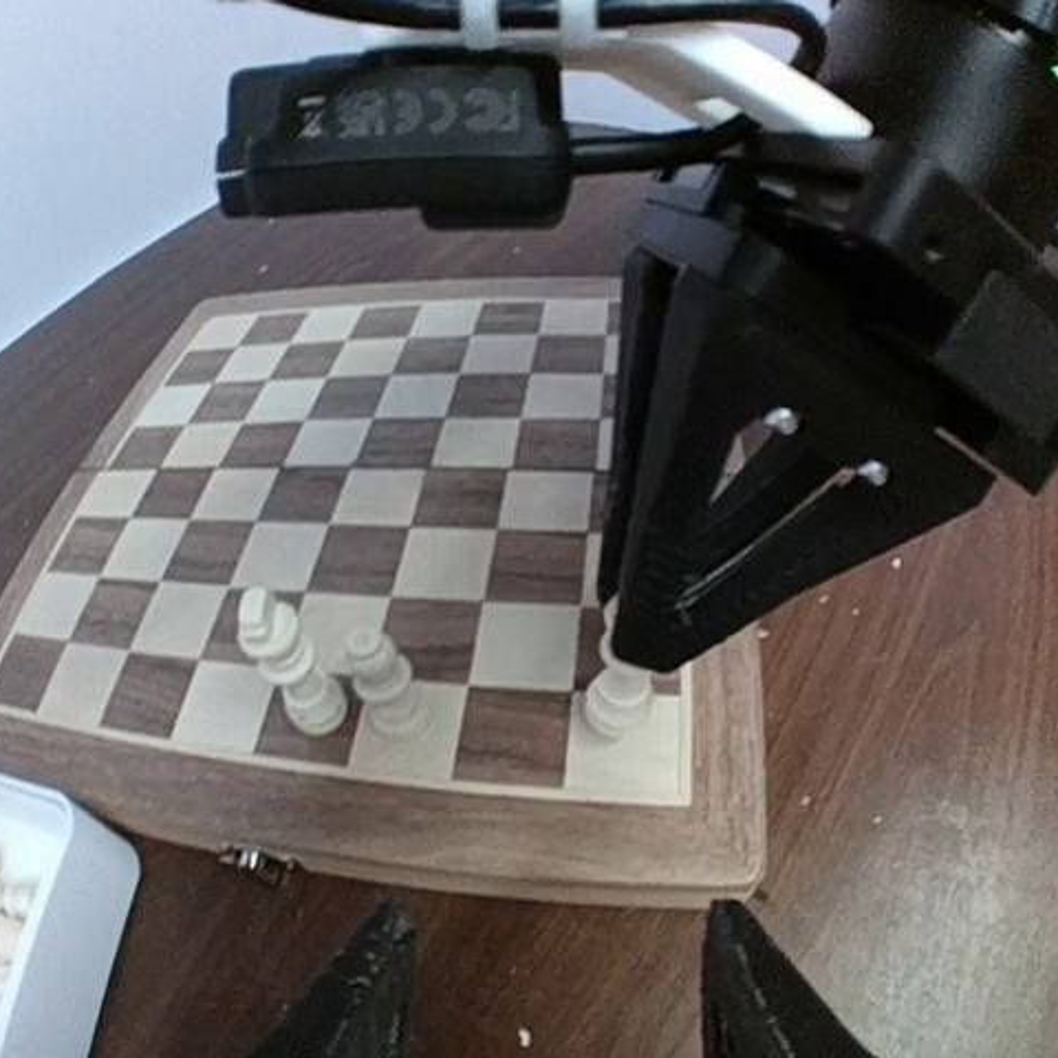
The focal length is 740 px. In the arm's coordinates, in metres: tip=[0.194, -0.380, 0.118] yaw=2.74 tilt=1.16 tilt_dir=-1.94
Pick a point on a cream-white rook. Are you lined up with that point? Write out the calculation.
Cream-white rook: pixel (276, 644)
Going straight down, the gripper lands at: (583, 1018)
Offset right in the image ~ -0.072 m
Offset up in the image ~ 0.075 m
Image right, in the arm's axes = (cos(yaw), sin(yaw)) = (cos(2.74), sin(2.74)) = (-0.920, 0.391)
Image up, in the arm's axes = (-sin(yaw), cos(yaw)) = (-0.391, -0.920)
Move = offset right * image right + offset up * image up = -0.072 * (-0.920, 0.391) + 0.075 * (-0.391, -0.920) = (0.037, -0.097) m
New position = tip + move = (0.194, -0.380) + (0.037, -0.097) = (0.231, -0.477) m
Length of the move = sqrt(0.037**2 + (-0.097)**2) = 0.104 m
Lined up (within 0.02 m)? 0.104 >= 0.02, so no
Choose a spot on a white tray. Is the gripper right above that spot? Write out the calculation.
White tray: pixel (84, 871)
Going straight down, the gripper lands at: (583, 1018)
Offset right in the image ~ -0.142 m
Offset up in the image ~ 0.022 m
Image right, in the arm's axes = (cos(yaw), sin(yaw)) = (cos(2.74), sin(2.74)) = (-0.920, 0.391)
Image up, in the arm's axes = (-sin(yaw), cos(yaw)) = (-0.391, -0.920)
Move = offset right * image right + offset up * image up = -0.142 * (-0.920, 0.391) + 0.022 * (-0.391, -0.920) = (0.122, -0.076) m
New position = tip + move = (0.194, -0.380) + (0.122, -0.076) = (0.316, -0.456) m
Length of the move = sqrt(0.122**2 + (-0.076)**2) = 0.144 m
Lined up (within 0.02 m)? 0.144 >= 0.02, so no
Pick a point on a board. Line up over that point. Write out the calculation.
Board: pixel (384, 457)
Going straight down, the gripper lands at: (583, 1018)
Offset right in the image ~ -0.073 m
Offset up in the image ~ 0.190 m
Image right, in the arm's axes = (cos(yaw), sin(yaw)) = (cos(2.74), sin(2.74)) = (-0.920, 0.391)
Image up, in the arm's axes = (-sin(yaw), cos(yaw)) = (-0.391, -0.920)
Move = offset right * image right + offset up * image up = -0.073 * (-0.920, 0.391) + 0.190 * (-0.391, -0.920) = (-0.007, -0.203) m
New position = tip + move = (0.194, -0.380) + (-0.007, -0.203) = (0.187, -0.583) m
Length of the move = sqrt((-0.007)**2 + (-0.203)**2) = 0.203 m
Already lined up (within 0.02 m)? 0.203 >= 0.02, so no
